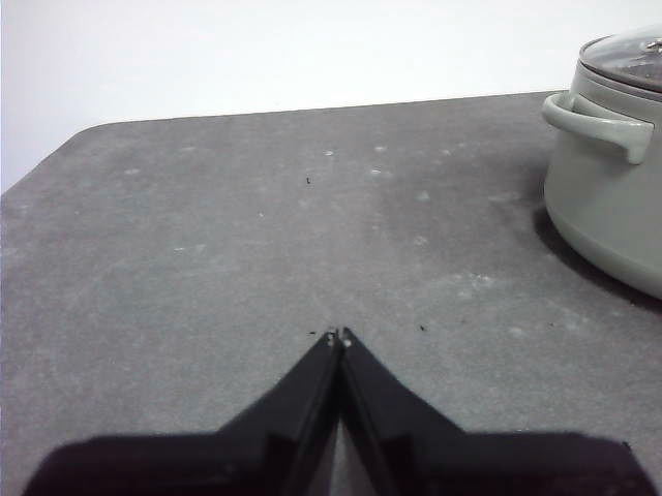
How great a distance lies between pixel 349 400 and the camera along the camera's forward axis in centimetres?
10.3

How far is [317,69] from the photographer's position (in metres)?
0.721

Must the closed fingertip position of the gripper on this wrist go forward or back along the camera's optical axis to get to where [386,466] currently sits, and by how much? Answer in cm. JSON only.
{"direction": "back", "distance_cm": 6.2}

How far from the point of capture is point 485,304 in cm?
32.4

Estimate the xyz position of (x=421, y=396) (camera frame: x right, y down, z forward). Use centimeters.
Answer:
(4.6, 8.2, 26.2)

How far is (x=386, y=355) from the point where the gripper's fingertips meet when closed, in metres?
0.163

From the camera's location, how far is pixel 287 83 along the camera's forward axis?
72.7 centimetres

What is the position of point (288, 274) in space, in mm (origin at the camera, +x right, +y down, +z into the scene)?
(-39, 20, 366)

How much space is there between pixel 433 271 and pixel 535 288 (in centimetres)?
7.2

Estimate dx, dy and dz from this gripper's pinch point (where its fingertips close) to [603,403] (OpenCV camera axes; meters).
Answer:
(0.141, 0.056, 0.119)

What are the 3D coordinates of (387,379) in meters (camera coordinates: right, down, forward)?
(0.010, 0.028, 0.099)

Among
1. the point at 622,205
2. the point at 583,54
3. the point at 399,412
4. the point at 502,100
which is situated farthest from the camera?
the point at 502,100

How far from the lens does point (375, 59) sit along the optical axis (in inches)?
28.45

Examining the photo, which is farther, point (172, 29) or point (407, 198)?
point (172, 29)

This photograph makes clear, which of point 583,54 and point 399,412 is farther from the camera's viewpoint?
point 583,54

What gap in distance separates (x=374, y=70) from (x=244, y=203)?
1.237 feet

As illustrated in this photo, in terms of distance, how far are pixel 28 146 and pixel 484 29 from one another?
0.720 metres

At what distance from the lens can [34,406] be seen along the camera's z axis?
0.882 ft

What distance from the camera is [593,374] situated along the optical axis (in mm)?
269

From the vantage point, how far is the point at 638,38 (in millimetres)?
367

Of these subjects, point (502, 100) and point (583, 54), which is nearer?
point (583, 54)

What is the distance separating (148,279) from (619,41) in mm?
408

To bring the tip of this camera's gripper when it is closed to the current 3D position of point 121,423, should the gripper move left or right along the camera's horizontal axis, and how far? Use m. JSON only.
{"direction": "left", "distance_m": 0.118}

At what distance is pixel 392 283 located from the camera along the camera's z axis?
34.9 cm

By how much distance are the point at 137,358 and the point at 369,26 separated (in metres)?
0.589

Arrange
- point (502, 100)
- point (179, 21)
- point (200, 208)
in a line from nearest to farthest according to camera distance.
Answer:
point (200, 208) < point (179, 21) < point (502, 100)

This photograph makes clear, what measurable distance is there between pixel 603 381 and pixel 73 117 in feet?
2.503
